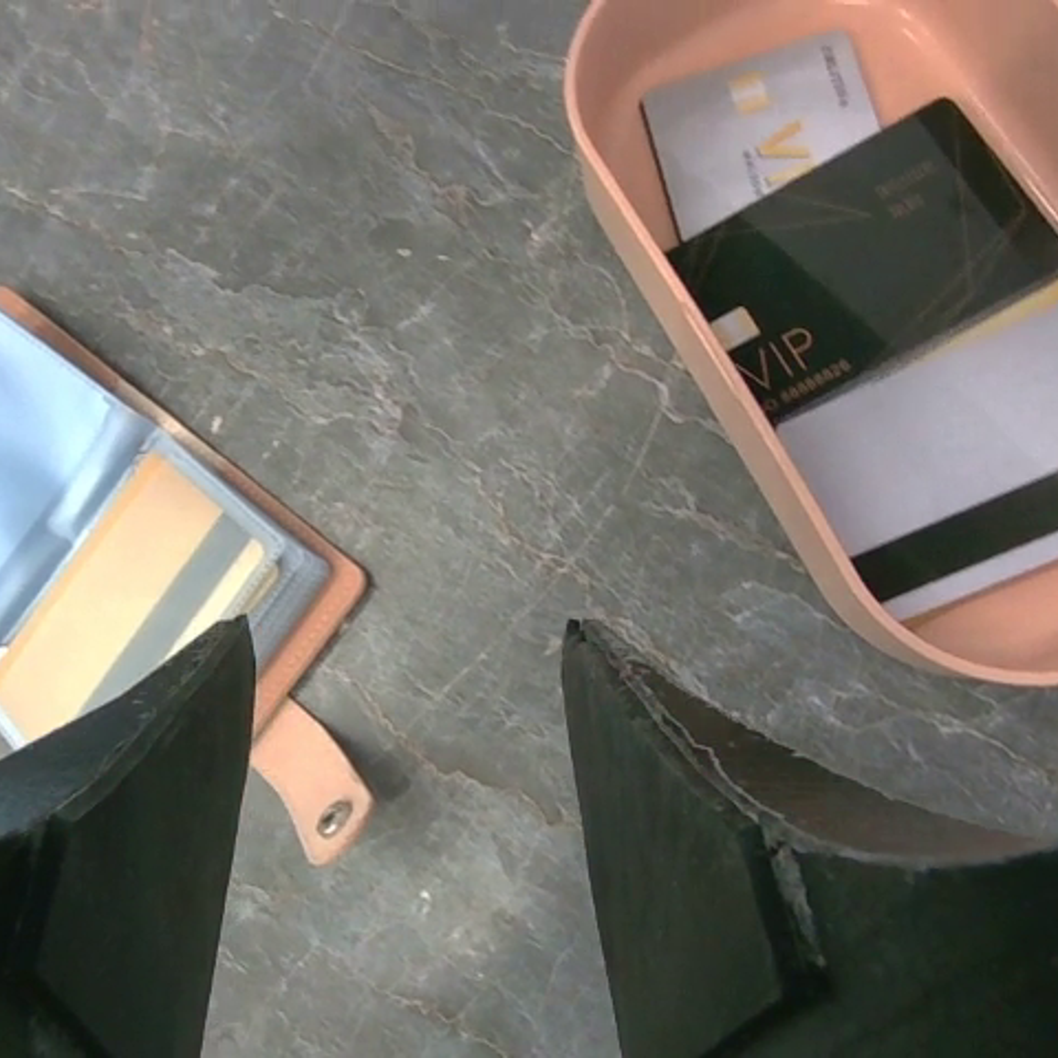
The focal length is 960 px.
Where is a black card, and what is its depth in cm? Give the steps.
Position in the image: (904, 236)
Endpoints: (819, 165), (921, 346)
Size in pixels = sqrt((921 - 819)^2 + (346 - 165)^2) = 208 px
Physical size ≈ 5.4 cm
Distance from the camera = focal length * physical size / size in pixels = 960 * 5.4 / 208 = 24.9 cm
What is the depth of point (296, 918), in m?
0.256
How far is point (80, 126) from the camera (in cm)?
31.5
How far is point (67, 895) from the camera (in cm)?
7.1
